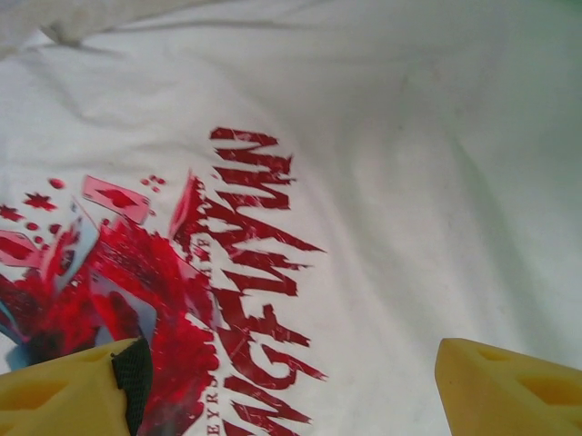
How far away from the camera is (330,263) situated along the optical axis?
200mm

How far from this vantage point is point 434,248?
182mm

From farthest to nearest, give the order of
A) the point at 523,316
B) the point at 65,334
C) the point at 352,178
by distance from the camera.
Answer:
the point at 65,334, the point at 352,178, the point at 523,316

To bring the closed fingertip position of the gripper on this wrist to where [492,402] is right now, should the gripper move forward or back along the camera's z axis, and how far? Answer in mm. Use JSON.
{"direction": "back", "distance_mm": 24}

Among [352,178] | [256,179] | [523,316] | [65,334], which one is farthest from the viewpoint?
[65,334]

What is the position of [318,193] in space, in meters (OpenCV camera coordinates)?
(0.016, -0.017, 0.207)

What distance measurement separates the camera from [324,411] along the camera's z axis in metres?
0.19

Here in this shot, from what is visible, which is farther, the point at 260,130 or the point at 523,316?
the point at 260,130

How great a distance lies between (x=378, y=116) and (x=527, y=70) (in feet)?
0.24

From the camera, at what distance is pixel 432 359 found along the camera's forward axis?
0.18m

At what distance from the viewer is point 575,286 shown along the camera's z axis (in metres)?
0.16

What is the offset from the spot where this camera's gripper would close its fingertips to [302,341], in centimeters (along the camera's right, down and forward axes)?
(0.6, 3.2, 10.8)

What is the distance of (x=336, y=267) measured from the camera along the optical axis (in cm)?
19.9

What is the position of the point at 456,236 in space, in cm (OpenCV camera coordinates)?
(8.3, 0.7, 17.9)

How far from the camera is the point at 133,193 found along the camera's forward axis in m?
0.26

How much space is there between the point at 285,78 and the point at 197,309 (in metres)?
0.15

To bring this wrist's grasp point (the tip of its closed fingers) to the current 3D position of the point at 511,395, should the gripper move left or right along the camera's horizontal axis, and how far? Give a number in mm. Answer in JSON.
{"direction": "right", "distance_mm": 39}

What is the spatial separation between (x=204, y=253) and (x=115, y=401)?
0.15 metres

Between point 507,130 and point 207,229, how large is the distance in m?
0.18

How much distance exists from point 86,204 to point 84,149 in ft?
0.15

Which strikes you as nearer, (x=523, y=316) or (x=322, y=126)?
(x=523, y=316)

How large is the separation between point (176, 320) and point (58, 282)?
0.11 meters

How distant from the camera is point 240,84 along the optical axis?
0.769ft

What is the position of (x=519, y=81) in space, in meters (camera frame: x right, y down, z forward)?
(0.114, -0.070, 0.176)

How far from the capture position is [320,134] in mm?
211

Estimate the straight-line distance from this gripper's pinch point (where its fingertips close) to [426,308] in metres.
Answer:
0.11

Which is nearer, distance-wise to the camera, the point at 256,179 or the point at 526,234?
the point at 526,234
